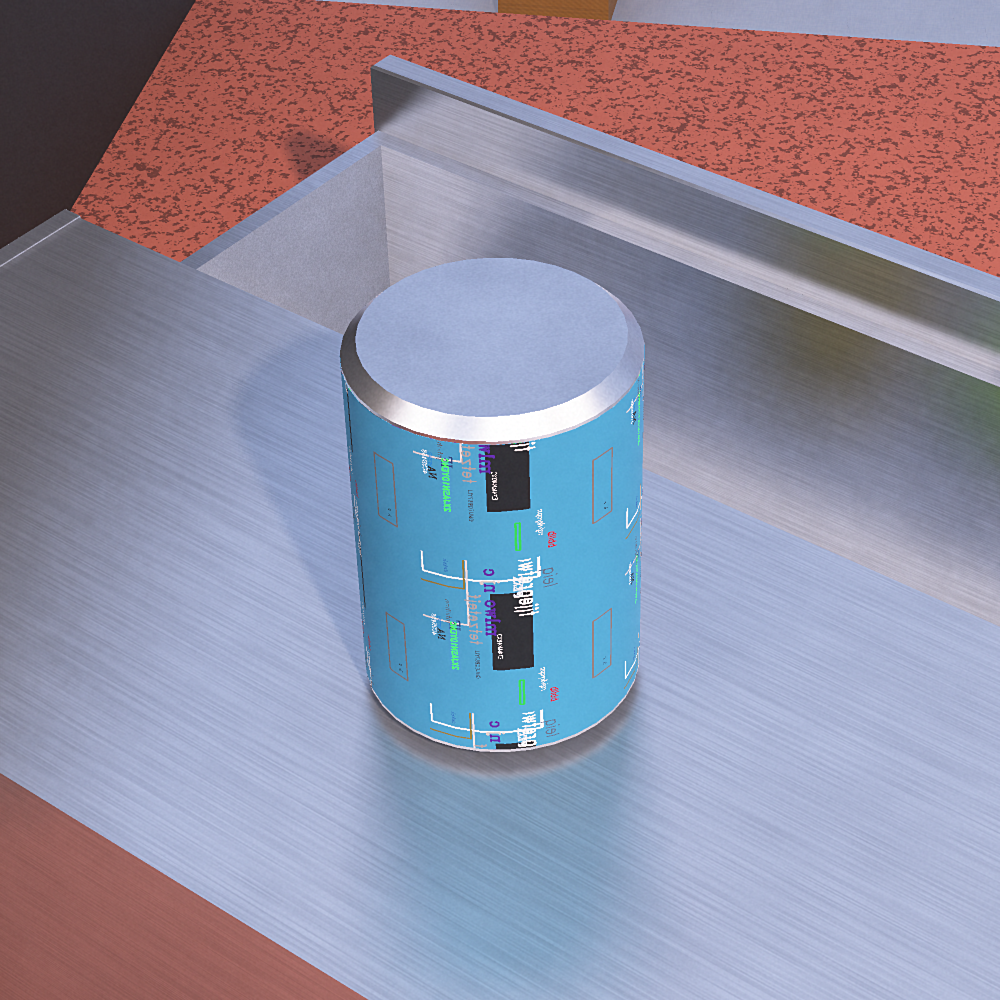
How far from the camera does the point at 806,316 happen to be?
839mm

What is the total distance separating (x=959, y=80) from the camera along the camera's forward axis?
1.21m

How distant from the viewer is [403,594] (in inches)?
23.43

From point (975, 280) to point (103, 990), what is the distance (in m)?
0.37

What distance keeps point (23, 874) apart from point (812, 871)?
214mm

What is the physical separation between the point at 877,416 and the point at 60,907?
0.35 metres

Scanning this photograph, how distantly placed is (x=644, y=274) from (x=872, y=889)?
1.132ft

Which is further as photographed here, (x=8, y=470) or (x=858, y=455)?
(x=858, y=455)

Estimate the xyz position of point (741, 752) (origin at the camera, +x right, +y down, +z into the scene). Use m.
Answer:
(0.063, 0.066, 0.622)

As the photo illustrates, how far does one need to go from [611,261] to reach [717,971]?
1.234 feet

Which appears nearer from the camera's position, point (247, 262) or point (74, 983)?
point (74, 983)

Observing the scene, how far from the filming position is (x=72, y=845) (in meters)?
0.62

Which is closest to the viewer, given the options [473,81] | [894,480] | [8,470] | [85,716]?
[85,716]

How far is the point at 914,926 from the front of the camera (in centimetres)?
57.6

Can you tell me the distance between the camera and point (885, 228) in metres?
1.11

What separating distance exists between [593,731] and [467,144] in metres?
0.35

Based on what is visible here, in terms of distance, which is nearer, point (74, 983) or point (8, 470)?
point (74, 983)

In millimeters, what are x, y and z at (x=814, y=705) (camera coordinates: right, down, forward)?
(83, 54, 635)

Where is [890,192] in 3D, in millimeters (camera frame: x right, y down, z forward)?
(184, -145, 1132)

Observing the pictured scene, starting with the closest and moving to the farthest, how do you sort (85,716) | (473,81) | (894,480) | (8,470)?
(85,716) → (8,470) → (894,480) → (473,81)

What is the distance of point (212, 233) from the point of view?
1119 millimetres

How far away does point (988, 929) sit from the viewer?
0.57 meters

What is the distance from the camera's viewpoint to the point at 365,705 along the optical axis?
0.64m
